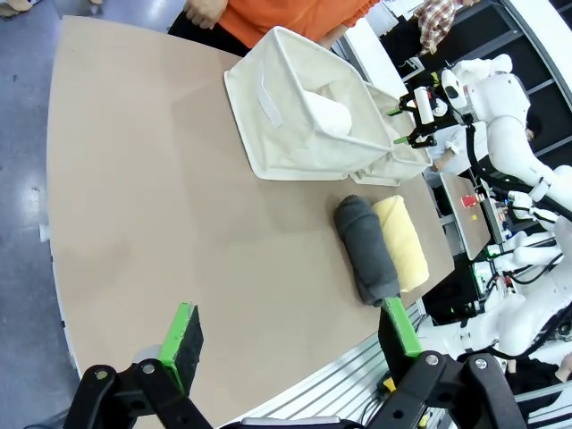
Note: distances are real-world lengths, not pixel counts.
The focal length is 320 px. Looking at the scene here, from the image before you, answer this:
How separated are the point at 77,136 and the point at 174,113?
15.6 centimetres

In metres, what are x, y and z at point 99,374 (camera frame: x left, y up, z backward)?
(0.061, -0.051, -0.086)

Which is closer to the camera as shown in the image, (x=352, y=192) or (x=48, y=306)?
(x=352, y=192)

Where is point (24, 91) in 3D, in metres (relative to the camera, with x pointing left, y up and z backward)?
(1.061, 0.522, -0.928)

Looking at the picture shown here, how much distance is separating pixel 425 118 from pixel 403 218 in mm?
229

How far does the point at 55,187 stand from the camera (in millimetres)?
283

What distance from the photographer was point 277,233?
49.7 cm

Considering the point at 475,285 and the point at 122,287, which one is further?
the point at 475,285

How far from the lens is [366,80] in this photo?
1.271 meters

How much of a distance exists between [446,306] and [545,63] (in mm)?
3546

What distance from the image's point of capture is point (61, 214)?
11.02 inches

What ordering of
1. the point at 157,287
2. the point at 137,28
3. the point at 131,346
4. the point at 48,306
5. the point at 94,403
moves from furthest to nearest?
the point at 48,306
the point at 137,28
the point at 157,287
the point at 131,346
the point at 94,403

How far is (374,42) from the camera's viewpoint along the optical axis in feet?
5.540

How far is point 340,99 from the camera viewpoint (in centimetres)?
68.7

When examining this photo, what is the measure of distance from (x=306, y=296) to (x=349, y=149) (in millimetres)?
246

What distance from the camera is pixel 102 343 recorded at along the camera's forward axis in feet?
0.874

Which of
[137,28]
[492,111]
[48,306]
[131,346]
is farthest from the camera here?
[48,306]

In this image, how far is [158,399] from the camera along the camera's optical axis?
8.0 cm

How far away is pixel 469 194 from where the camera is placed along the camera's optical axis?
2.393 metres

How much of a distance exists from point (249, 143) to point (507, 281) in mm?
2710

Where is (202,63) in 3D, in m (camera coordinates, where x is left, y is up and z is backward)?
(0.147, 0.279, -0.516)

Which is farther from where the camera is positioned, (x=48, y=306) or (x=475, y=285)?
(x=475, y=285)

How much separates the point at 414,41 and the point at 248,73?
7.618 feet
